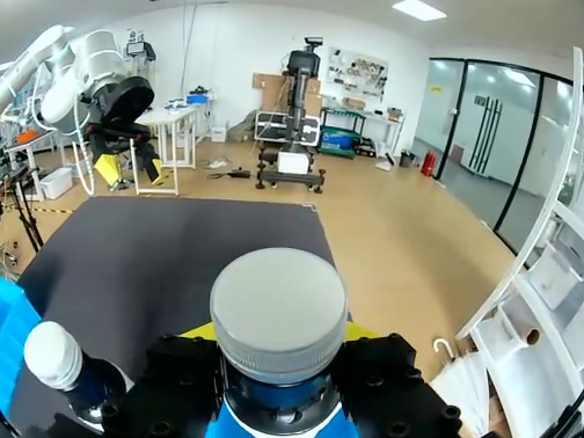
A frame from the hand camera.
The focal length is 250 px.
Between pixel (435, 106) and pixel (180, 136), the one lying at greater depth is pixel (435, 106).
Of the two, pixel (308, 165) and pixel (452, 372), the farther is pixel (308, 165).
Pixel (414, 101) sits 3.76 m from the camera.
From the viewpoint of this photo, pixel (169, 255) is 0.43 m away.
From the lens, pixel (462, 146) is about 2.99 m away.
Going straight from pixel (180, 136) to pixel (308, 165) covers 1.71 m.
